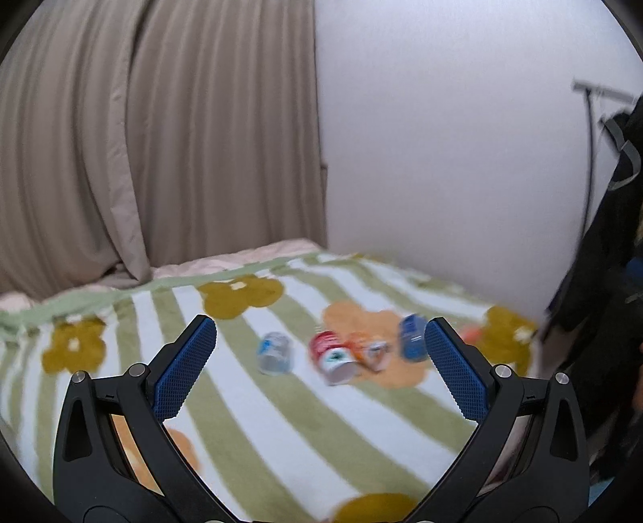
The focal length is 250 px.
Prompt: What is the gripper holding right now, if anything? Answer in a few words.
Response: Nothing, it's empty

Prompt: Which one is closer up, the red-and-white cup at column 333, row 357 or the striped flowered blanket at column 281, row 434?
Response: striped flowered blanket

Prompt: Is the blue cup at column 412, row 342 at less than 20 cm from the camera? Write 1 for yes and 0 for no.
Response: 0

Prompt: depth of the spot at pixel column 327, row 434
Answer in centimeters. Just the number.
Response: 29.3

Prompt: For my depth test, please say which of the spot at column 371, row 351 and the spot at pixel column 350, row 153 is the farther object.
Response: spot at pixel column 350, row 153

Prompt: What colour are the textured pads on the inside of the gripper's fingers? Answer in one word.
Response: Blue

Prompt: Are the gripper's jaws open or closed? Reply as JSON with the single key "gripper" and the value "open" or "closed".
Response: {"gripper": "open"}

